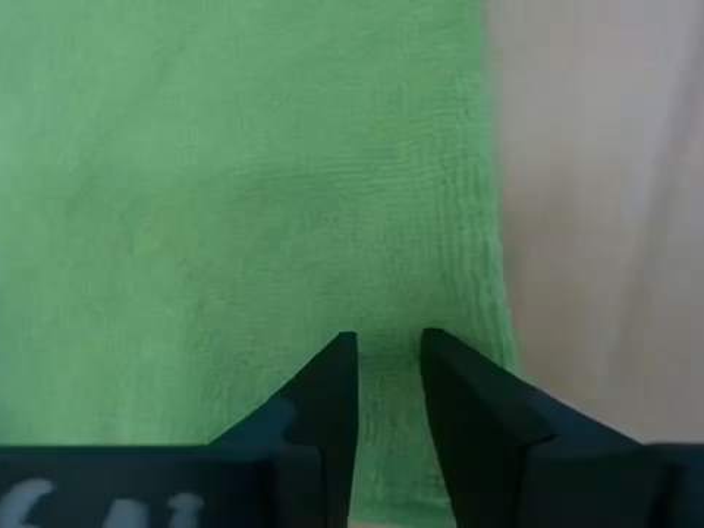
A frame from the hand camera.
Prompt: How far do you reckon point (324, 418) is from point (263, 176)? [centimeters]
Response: 7.0 centimeters

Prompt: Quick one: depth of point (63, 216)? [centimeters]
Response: 13.1 centimeters

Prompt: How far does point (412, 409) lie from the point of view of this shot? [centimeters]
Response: 11.1 centimeters

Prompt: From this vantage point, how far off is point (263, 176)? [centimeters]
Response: 11.7 centimeters

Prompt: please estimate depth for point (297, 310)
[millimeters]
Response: 118 millimeters

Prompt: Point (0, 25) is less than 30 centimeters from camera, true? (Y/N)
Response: Y

